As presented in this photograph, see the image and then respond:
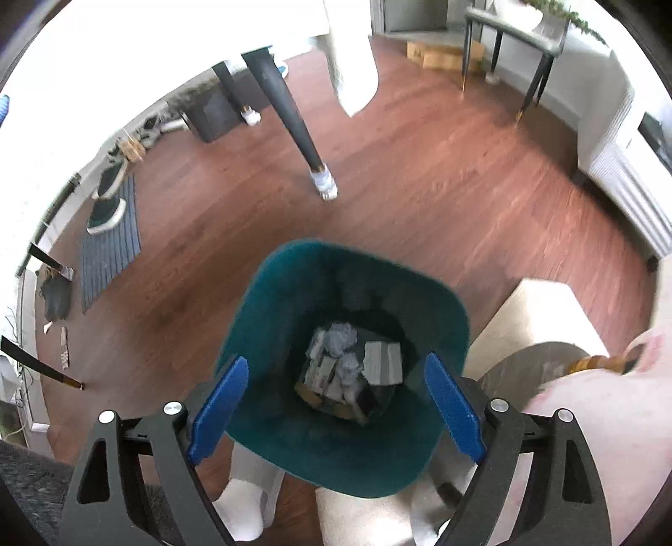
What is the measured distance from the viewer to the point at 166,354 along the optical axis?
0.525m

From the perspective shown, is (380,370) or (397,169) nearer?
(380,370)

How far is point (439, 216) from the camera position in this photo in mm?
586

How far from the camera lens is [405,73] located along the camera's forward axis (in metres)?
0.902

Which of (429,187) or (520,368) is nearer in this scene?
(520,368)

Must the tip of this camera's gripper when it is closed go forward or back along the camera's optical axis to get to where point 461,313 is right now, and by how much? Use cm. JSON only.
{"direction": "forward", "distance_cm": 9.6}

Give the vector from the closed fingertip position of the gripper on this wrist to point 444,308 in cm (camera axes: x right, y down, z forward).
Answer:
(11.4, -1.0, 12.6)

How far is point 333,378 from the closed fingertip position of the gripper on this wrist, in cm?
35.7

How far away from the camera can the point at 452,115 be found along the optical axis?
0.745m

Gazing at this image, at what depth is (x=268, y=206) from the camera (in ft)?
2.127

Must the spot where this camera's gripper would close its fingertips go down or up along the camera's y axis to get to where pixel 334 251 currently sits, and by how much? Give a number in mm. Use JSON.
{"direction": "up", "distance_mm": 69}

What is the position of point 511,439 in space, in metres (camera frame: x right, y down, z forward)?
(0.050, 0.044, 0.050)

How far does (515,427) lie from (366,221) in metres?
0.577

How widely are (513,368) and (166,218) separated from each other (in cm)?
97.4

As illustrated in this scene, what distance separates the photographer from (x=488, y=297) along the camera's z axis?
500 millimetres

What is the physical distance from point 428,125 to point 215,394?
93.8cm

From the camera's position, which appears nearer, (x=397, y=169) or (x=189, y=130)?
(x=397, y=169)

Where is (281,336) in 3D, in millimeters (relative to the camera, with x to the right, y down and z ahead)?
(-77, 76, 358)

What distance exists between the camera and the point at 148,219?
70.4cm

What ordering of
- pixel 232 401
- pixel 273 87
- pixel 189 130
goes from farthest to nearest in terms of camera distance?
1. pixel 189 130
2. pixel 273 87
3. pixel 232 401

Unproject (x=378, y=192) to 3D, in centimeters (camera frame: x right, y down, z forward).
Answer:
(11.1, -23.4, 62.8)

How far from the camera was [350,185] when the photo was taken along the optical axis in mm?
645

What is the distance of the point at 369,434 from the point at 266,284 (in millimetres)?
293

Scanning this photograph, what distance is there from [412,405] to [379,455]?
0.095 metres

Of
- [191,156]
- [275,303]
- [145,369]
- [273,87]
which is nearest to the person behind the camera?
[275,303]

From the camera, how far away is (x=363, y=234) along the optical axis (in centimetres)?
58.6

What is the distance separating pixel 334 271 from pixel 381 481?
241mm
